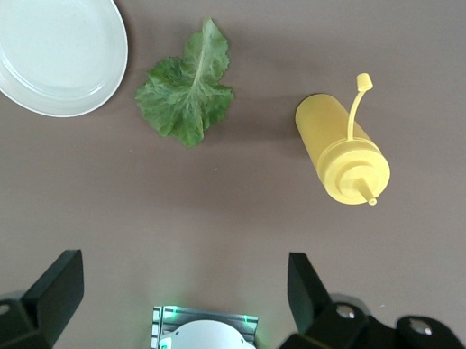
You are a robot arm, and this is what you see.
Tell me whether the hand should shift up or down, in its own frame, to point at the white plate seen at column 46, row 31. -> Move up.
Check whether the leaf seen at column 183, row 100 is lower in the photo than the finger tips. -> No.
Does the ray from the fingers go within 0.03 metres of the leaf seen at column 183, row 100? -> No.
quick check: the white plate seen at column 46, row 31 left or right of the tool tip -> Pretty sure it's left.
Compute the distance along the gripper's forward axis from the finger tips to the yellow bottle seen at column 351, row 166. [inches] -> Approximately 6.1 inches.
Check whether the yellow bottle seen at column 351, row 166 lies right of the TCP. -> Yes.
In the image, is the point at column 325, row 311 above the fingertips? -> No.
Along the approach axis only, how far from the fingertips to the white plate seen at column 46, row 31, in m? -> That'd be 0.300 metres.
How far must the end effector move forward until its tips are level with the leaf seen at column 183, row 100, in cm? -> About 30.5 centimetres.
